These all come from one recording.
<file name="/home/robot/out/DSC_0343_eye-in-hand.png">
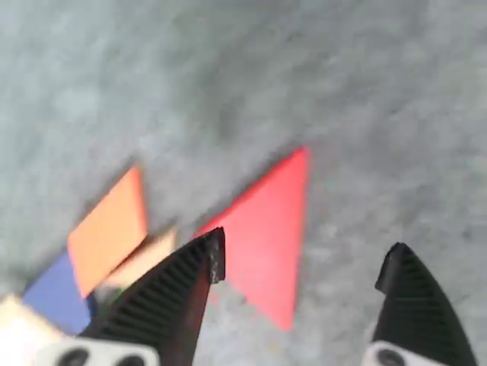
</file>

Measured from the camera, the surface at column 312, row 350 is 19cm away.
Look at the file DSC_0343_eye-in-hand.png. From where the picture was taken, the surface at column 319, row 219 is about 15cm away.
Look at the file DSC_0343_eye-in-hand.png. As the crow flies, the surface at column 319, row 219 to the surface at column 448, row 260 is 6cm.
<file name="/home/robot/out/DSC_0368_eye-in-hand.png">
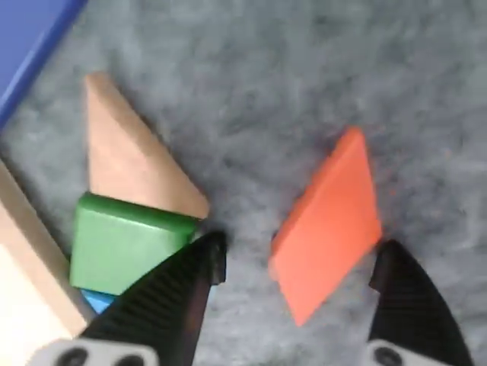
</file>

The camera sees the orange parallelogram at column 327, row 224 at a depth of 11cm.
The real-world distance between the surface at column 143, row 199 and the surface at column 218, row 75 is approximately 5cm.
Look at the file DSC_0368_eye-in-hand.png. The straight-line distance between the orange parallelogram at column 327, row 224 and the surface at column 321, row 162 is 2cm.
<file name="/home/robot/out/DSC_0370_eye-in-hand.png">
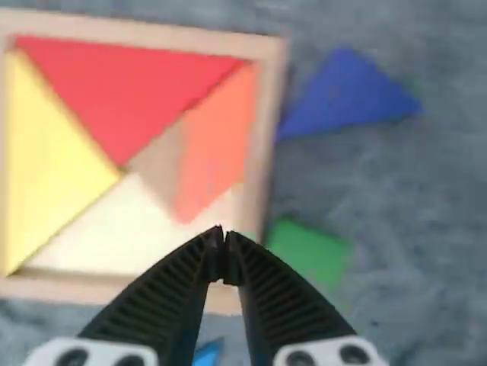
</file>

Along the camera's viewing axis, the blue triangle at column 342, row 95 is 15cm out.
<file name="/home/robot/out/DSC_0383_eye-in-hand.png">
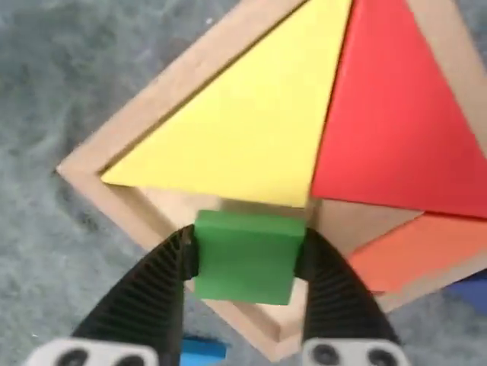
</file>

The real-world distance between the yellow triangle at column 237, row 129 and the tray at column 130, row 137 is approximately 3cm.
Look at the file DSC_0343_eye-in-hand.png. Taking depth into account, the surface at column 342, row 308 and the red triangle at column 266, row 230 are 6cm apart.
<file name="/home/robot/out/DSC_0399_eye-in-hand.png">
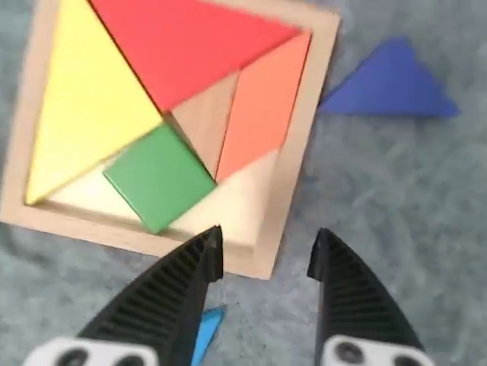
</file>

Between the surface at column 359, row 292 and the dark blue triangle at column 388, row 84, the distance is 10cm.
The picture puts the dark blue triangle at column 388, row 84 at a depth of 15cm.
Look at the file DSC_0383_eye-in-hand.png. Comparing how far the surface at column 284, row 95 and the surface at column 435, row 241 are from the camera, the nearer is the surface at column 284, row 95.
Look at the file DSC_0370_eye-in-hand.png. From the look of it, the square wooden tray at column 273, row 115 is 16cm from the camera.
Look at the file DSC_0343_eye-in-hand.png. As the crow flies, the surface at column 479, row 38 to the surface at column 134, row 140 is 13cm.
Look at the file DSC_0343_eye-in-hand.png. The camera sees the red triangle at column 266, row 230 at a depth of 16cm.
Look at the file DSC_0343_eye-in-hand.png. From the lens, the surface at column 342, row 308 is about 17cm away.
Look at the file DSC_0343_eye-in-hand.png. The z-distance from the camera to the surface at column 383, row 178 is 14cm.
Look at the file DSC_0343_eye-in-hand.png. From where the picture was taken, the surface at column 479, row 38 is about 12cm away.
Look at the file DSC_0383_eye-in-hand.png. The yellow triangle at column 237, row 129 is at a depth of 11cm.
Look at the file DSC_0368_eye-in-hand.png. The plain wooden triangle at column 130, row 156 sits 10cm from the camera.
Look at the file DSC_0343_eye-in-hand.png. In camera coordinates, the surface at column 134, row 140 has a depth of 15cm.
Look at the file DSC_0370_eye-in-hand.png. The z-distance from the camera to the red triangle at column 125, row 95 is 15cm.
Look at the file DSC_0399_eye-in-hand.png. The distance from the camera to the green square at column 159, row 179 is 15cm.
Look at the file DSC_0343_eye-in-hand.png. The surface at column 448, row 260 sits 16cm from the camera.
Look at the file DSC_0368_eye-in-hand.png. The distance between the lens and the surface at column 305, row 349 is 15cm.
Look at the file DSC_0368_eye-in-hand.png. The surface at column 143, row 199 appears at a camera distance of 11cm.
